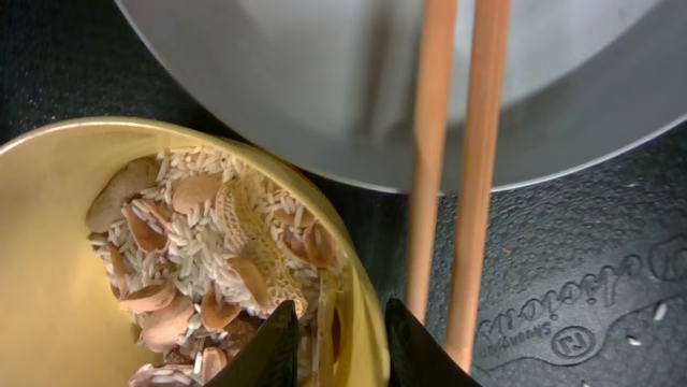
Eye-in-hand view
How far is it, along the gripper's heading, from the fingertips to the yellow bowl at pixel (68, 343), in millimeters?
roughly 11 mm
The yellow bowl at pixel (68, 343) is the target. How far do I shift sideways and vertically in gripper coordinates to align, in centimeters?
9.2 cm to the left / 2.3 cm down
